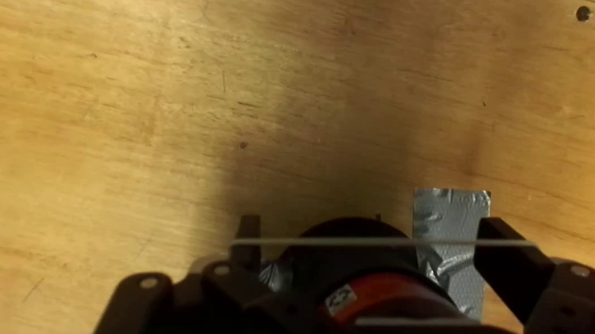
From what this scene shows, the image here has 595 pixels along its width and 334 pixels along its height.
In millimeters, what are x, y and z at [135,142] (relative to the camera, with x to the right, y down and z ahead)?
(-95, -14, 240)

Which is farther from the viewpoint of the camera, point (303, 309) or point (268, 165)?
point (268, 165)

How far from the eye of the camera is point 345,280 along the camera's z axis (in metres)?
0.18

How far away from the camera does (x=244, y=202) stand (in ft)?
0.81

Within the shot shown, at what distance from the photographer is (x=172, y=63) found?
9.46 inches

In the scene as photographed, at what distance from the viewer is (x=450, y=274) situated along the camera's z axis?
25.7cm

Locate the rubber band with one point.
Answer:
(358, 242)

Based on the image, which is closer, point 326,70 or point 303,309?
point 303,309

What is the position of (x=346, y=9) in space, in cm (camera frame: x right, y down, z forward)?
(2.9, -9.4, 24.8)

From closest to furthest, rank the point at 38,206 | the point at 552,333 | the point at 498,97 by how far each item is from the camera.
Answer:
the point at 552,333 < the point at 38,206 < the point at 498,97

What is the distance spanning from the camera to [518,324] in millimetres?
264

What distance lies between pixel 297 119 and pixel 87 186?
0.424 feet

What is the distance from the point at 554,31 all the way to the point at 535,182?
0.10 m

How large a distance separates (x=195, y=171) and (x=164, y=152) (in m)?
0.02

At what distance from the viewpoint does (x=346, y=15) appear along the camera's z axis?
0.25 m

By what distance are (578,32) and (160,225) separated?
28.3 cm

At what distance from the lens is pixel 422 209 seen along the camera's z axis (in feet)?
0.84

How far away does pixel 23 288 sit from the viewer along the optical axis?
0.780ft
